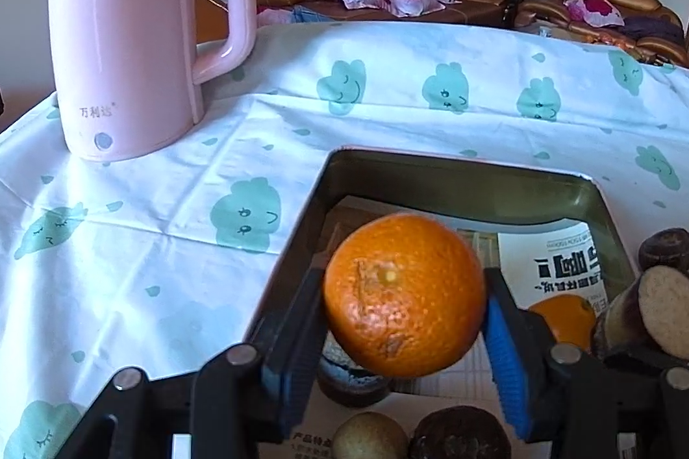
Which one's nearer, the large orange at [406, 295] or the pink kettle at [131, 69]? It looks like the large orange is nearer.
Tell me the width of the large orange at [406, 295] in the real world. The large orange at [406, 295]: about 4.2 cm.
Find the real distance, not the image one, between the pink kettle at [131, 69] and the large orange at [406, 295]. Approximately 27.8 cm.
